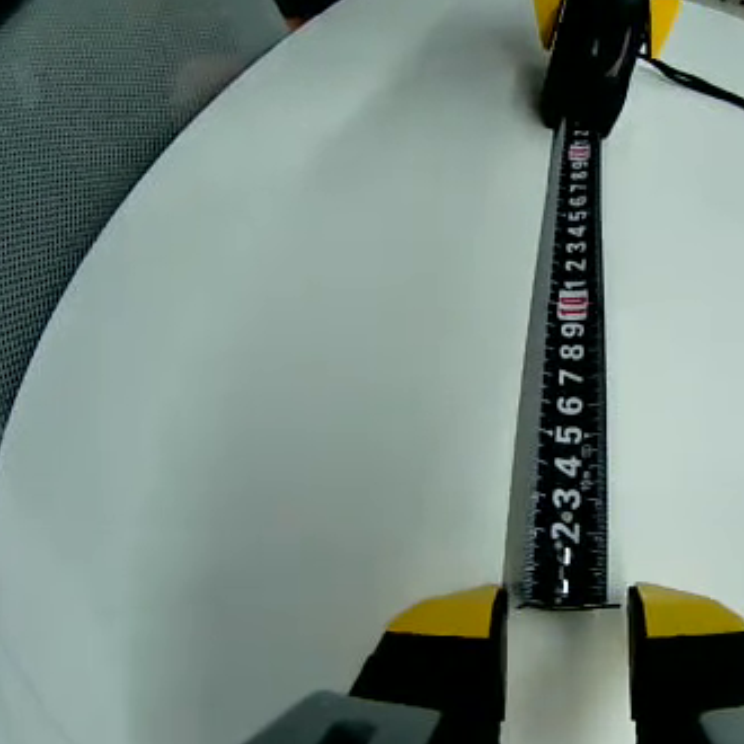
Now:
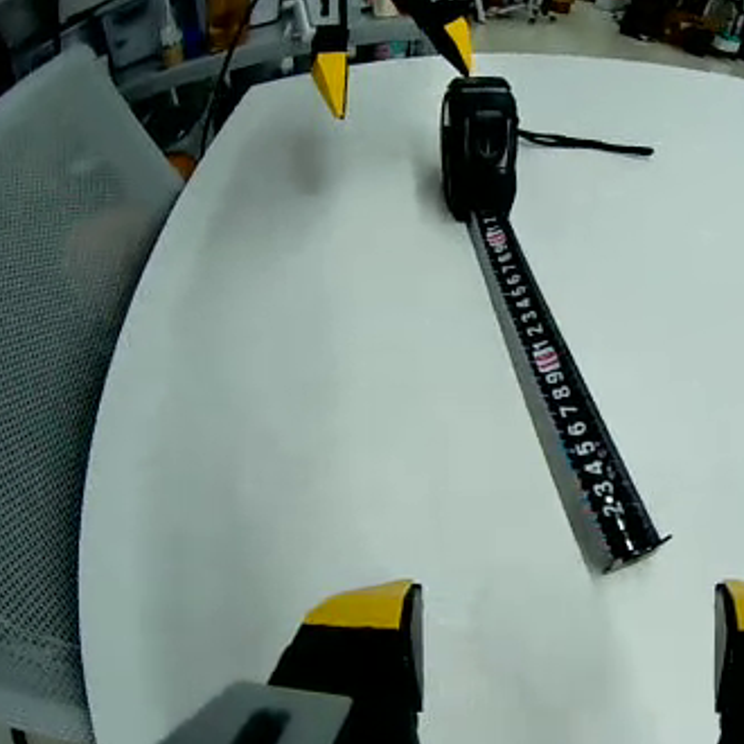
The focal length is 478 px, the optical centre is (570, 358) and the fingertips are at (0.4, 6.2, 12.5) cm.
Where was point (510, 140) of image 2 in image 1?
[629, 50]
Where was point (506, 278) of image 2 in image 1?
[569, 197]
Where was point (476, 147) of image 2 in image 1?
[586, 46]
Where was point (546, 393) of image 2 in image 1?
[552, 346]
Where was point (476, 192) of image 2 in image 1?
[575, 98]
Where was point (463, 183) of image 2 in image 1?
[561, 83]
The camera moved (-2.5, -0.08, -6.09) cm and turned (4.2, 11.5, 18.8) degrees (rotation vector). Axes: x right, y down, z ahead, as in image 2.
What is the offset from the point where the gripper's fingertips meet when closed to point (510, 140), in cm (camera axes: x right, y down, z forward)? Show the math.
Same point in image 1: (629, 50)
Lens distortion: significant, but it mostly cancels in the depth
Without the rotation = (629, 50) rotated by (-4.2, -11.5, -18.8) degrees = (440, 106)
Shift in x = 440 - 510 = -70 px
Pixels from centre = 440 - 570 = -130 px
Depth = (focal length * move right - pixels from centre * move ahead) / shift = (478 * (-2.5) - (-130) * (-6.09)) / (-70) = (-1195 - 791.7) / (-70) = -1986.7 / (-70) = 28.4 cm
Right of the camera ~ -3.8 cm
Down from the camera ~ -14.1 cm
Offset = (right, down, depth) - fingertips = (-3.8, -14.1, 28.4) - (0.4, 6.2, 12.5) = (-4.2, -20.3, 15.9) cm
Between the fingers? no
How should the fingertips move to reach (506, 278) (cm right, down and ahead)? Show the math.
Same point in image 1: (569, 197)
Lens distortion: small
Without the rotation = (569, 197) rotated by (-4.2, -11.5, -18.8) degrees = (427, 255)
Shift in x = 427 - 506 = -79 px
Pixels from centre = 427 - 570 = -143 px
Depth = (focal length * move right - pixels from centre * move ahead) / shift = (478 * (-2.5) - (-143) * (-6.09)) / (-79) = (-1195 - 870.87) / (-79) = -2065.87 / (-79) = 26.2 cm
Right of the camera = (x - centre x) * depth / focal length = (506 - 570) * 26.2 / 478 = -3.5 cm
Down from the camera = (y - centre y) * depth / focal length = (278 - 358) * 26.2 / 478 = -4.4 cm
Offset = (right, down, depth) - fingertips = (-3.5, -4.4, 26.2) - (0.4, 6.2, 12.5) = (-3.9, -10.6, 13.7) cm
Between the fingers? no
